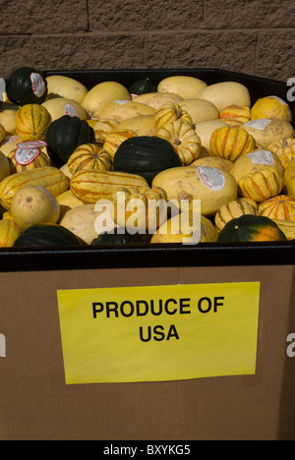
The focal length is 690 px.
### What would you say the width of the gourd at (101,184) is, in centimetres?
About 6.9 centimetres.

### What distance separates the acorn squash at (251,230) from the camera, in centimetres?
About 143.3 centimetres.

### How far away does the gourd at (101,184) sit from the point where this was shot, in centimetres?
About 169.7 centimetres.

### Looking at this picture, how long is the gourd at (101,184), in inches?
About 7.3 inches.

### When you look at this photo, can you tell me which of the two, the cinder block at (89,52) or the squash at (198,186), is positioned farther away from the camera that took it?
The cinder block.

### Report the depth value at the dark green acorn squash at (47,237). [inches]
About 56.4 inches.

